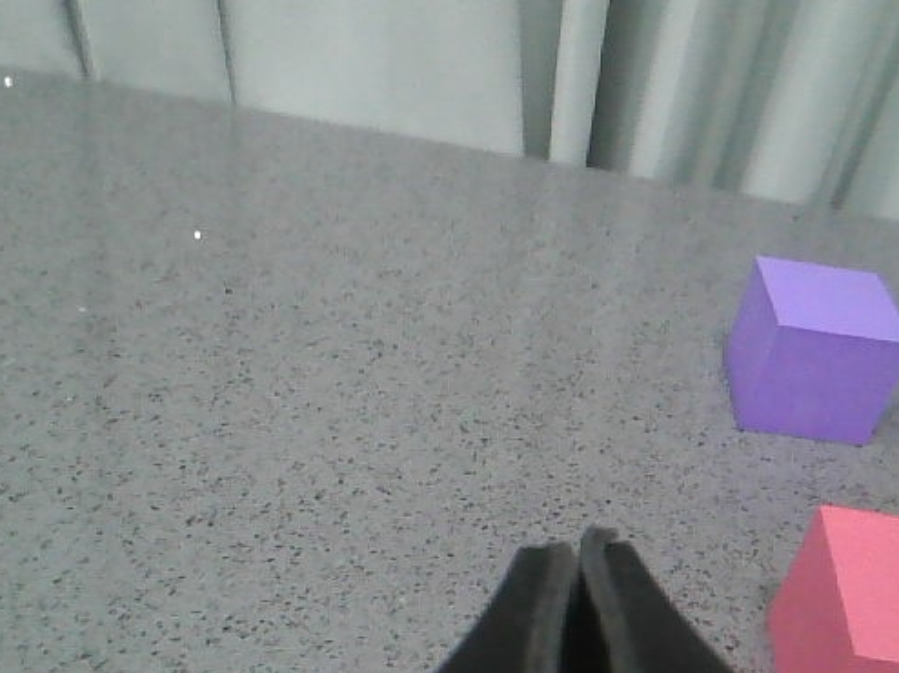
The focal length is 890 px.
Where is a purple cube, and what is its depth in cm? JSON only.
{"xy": [819, 344], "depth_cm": 38.4}
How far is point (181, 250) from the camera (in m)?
0.454
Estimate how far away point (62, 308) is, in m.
0.401
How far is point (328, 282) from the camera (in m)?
0.451
